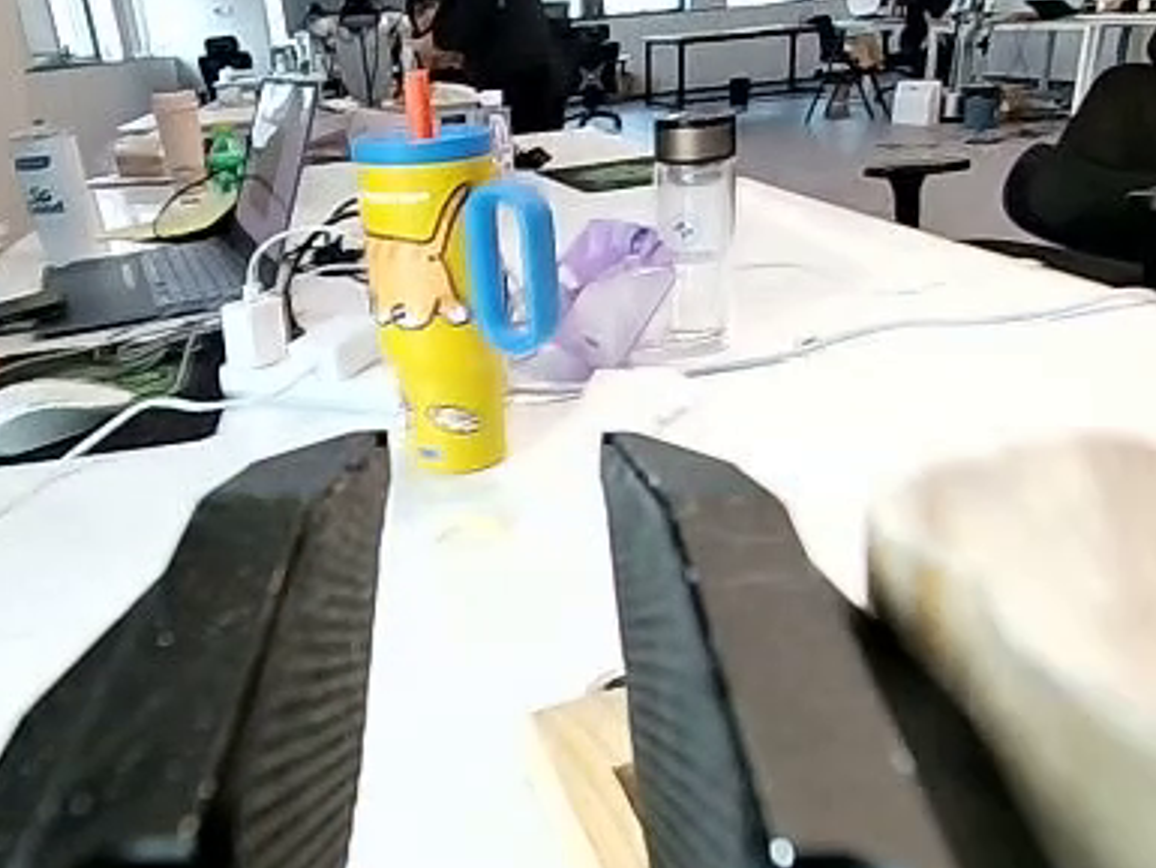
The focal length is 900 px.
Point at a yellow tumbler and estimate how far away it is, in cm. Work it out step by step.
Pixel: (427, 193)
Edge pixels: (445, 130), (488, 467)
Size in the image = √((488 − 445)² + (467 − 130)²) = 340 px
Real size ≈ 21.0 cm
Distance from the camera = focal length × real size ÷ size in the image = 900 × 21.0 ÷ 340 = 55.6 cm
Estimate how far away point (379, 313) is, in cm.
55.7
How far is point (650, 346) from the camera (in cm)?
74.6
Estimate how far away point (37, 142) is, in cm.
122.0
